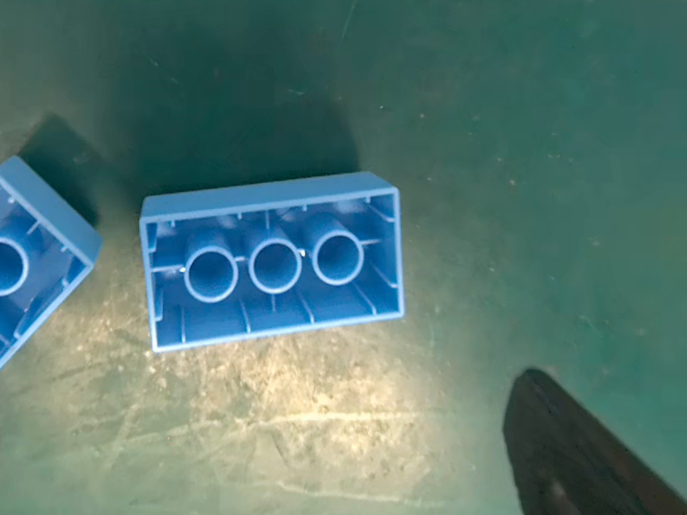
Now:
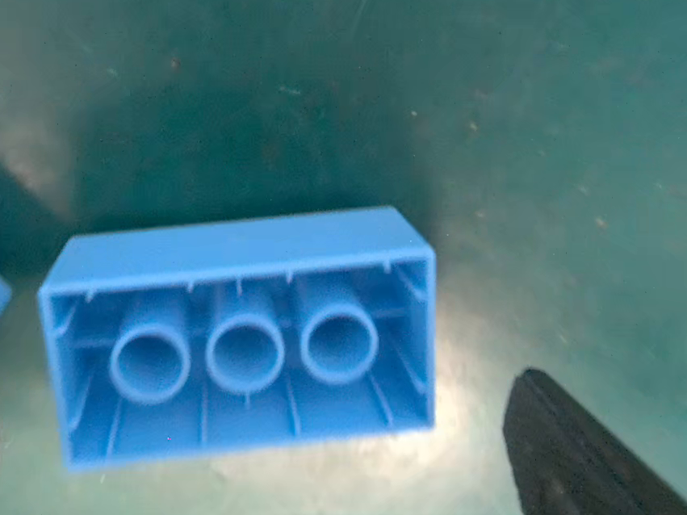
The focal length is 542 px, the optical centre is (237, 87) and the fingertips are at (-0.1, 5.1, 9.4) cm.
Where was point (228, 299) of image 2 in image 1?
[260, 232]
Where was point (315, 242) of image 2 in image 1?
[318, 189]
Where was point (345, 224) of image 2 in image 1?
[337, 180]
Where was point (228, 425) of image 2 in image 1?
[263, 319]
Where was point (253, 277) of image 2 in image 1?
[279, 211]
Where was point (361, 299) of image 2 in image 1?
[350, 230]
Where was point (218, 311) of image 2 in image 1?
[253, 240]
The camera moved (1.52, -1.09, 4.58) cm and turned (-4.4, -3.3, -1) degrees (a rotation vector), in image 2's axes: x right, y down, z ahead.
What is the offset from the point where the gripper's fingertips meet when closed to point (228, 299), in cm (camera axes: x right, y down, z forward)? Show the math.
Match in image 1: (260, 232)
Lens distortion: small
With the camera's turn undone = (260, 232) rotated by (4.4, 3.3, 1) degrees = (289, 189)
Shift in y = 189 - 299 = -110 px
Pixels from centre = 189 - 87 = 102 px
Depth = (focal length * move down - pixels from centre * move ahead) / shift = (542 * (-1.09) - 102 * 4.58) / (-110) = (-590.78 - 467.16) / (-110) = -1057.94 / (-110) = 9.6 cm
Right of the camera: about -0.2 cm
Down from the camera: about 3.5 cm
From the fingertips = (right, down, depth) - fingertips = (-0.2, 3.5, 9.6) - (-0.1, 5.1, 9.4) = (-0.1, -1.6, 0.2) cm
Between the fingers? maybe
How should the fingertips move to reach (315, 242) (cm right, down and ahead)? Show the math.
Match in image 1: (318, 189)
Lens distortion: small
With the camera's turn undone = (318, 189) rotated by (4.4, 3.3, 1) degrees = (348, 149)
Shift in y = 149 - 242 = -93 px
Pixels from centre = 149 - 87 = 62 px
Depth = (focal length * move down - pixels from centre * move ahead) / shift = (542 * (-1.09) - 62 * 4.58) / (-93) = (-590.78 - 283.96) / (-93) = -874.74 / (-93) = 9.4 cm
Right of the camera: about 1.4 cm
Down from the camera: about 2.5 cm
From the fingertips = (right, down, depth) - fingertips = (1.4, 2.5, 9.4) - (-0.1, 5.1, 9.4) = (1.5, -2.6, 0.0) cm
Between the fingers? no
